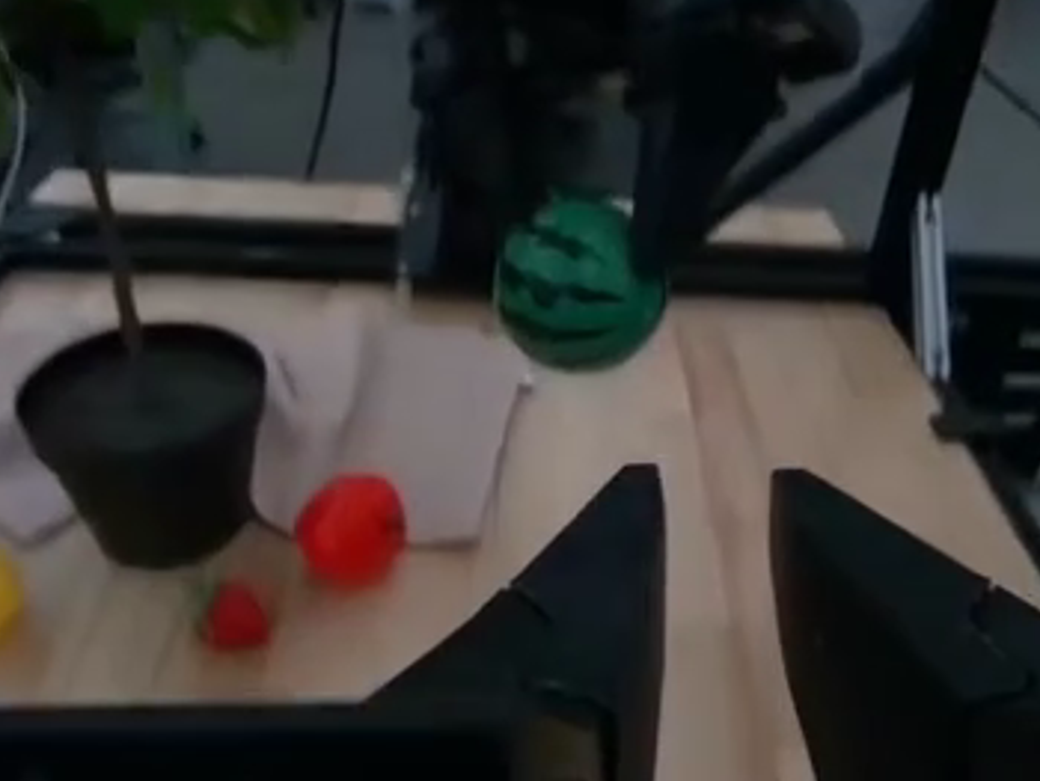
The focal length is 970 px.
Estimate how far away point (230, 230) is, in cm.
81.5
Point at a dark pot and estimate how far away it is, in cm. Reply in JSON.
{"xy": [138, 423], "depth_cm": 49.5}
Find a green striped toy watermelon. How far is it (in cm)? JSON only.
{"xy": [580, 313], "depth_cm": 32.4}
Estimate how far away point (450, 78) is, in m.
0.376
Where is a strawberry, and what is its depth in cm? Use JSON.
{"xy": [230, 628], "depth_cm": 48.0}
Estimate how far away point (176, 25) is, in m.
0.372
